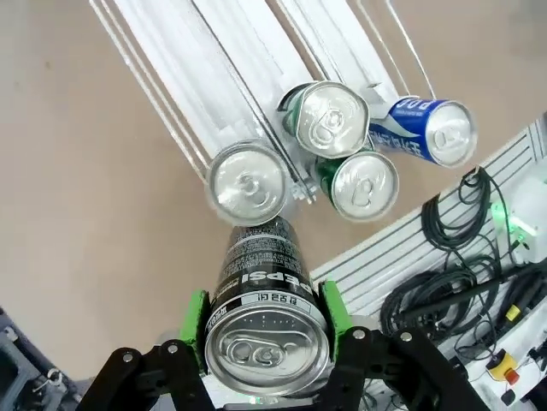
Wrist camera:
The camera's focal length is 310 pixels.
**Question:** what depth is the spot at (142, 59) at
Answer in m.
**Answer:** Around 0.289 m.

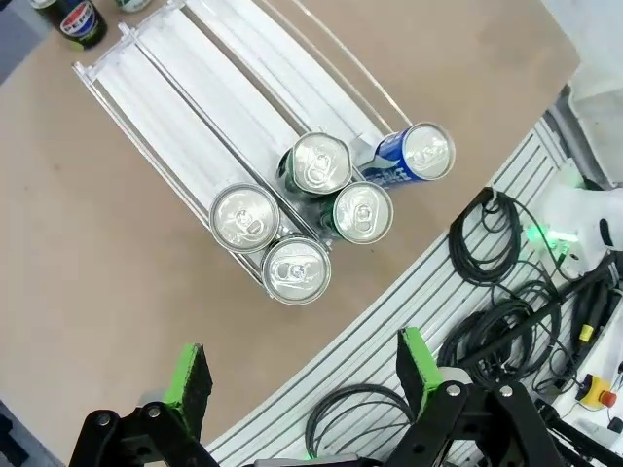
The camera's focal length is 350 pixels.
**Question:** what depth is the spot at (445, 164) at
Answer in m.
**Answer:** Around 0.294 m.

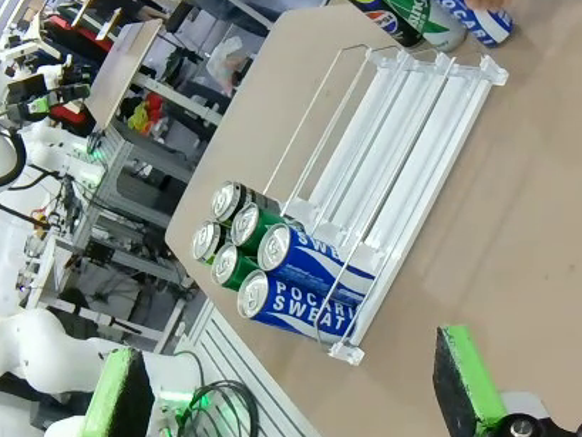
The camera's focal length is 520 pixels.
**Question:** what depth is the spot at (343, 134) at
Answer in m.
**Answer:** Around 0.746 m.

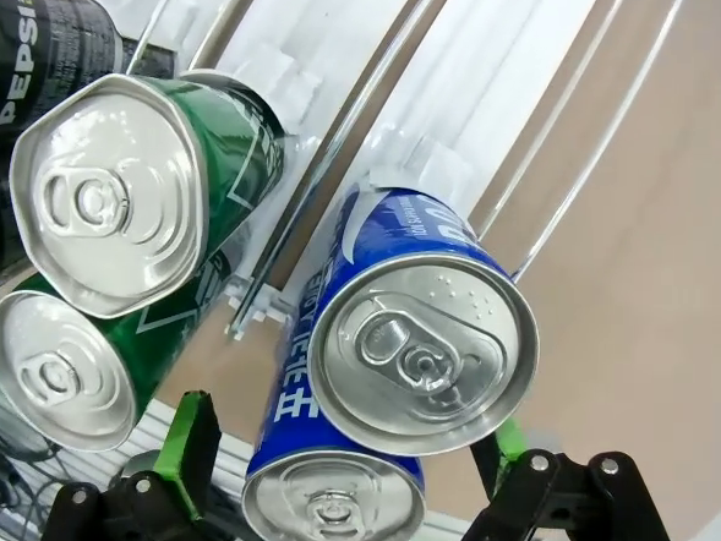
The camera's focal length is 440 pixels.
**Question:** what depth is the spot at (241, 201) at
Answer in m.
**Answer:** Around 0.107 m.

